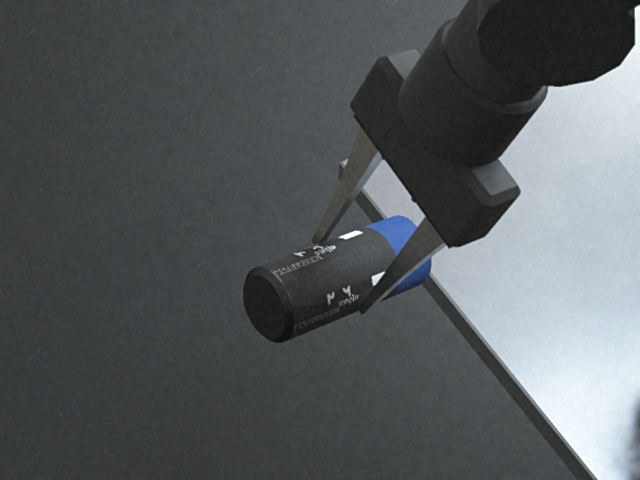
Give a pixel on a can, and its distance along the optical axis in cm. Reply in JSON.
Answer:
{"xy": [326, 280], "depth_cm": 91.4}

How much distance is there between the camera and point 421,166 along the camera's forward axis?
831 mm

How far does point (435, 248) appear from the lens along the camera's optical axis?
0.859 m

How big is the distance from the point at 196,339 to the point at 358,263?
102.8 centimetres

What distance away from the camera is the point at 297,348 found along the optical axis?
192.9 cm

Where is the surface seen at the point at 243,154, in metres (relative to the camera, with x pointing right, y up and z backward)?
(-0.116, 0.130, -2.104)

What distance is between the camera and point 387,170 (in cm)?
120.8

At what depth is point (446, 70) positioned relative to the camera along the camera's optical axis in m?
0.765

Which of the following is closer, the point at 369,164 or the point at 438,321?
the point at 369,164

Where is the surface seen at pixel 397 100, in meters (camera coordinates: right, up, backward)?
(0.047, 0.084, -0.831)

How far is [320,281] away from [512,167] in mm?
357

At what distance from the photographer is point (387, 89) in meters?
0.835

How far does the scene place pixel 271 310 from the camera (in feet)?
2.979

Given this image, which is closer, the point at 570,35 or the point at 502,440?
the point at 570,35

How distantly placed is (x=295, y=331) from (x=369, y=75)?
17.8cm

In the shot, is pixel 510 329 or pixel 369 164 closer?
pixel 369 164

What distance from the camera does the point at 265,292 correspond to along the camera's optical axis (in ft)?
2.977

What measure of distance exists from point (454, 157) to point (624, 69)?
53.2 centimetres
